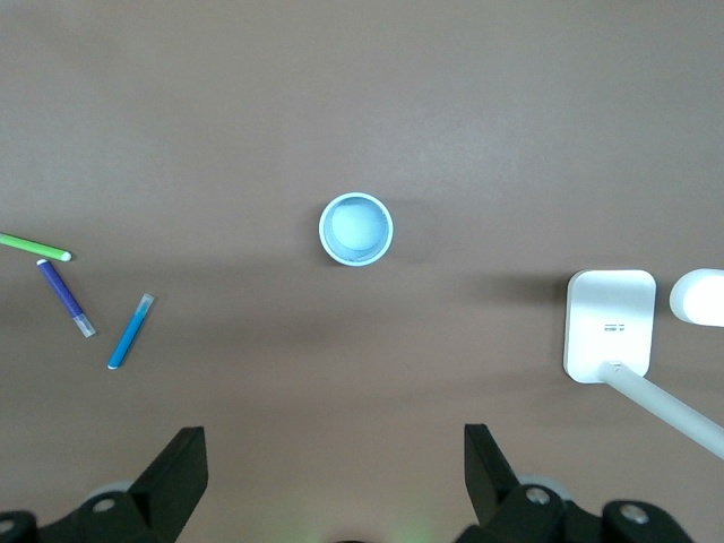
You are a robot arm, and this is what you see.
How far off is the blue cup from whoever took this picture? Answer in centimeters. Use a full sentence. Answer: Seen from the camera, the blue cup lies at a depth of 62.0cm.
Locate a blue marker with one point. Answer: (130, 330)
